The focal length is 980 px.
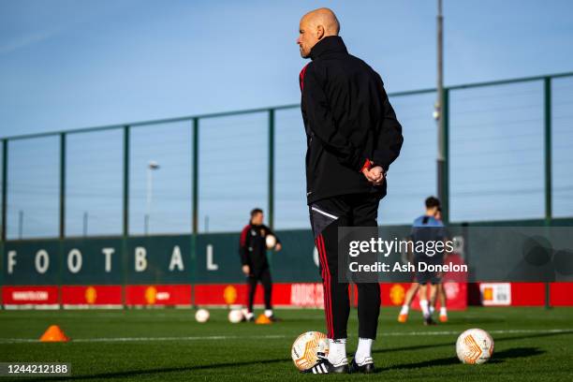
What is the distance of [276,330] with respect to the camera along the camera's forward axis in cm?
1359

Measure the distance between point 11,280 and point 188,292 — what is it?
630cm

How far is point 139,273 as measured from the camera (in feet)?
90.8

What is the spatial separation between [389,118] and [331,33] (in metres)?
0.66

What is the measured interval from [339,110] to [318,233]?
780 mm

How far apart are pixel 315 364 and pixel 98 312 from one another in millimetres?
18286

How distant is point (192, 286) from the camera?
26.8m

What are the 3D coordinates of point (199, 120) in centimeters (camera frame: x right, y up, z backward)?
(-250, 204, -2839)

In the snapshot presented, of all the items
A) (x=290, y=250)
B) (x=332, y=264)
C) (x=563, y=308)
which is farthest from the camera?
(x=290, y=250)

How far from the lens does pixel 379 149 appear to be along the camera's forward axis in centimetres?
622

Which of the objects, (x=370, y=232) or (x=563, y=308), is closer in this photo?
(x=370, y=232)

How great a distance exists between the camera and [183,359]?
25.9ft

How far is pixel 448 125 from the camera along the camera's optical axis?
79.3ft

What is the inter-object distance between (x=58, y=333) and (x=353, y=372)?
5.32 meters

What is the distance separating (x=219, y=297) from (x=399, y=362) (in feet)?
62.5

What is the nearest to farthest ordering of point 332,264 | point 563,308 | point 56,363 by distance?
point 332,264 < point 56,363 < point 563,308

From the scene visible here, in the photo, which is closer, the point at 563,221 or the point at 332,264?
the point at 332,264

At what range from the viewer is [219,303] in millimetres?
26094

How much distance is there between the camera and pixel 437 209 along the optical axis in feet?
50.6

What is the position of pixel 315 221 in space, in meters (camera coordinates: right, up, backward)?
(0.18, -0.19, -6.13)

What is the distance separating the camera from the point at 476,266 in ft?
73.9

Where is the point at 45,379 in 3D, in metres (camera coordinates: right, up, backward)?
(-1.48, -1.15, -6.01)

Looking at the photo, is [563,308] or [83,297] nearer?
[563,308]
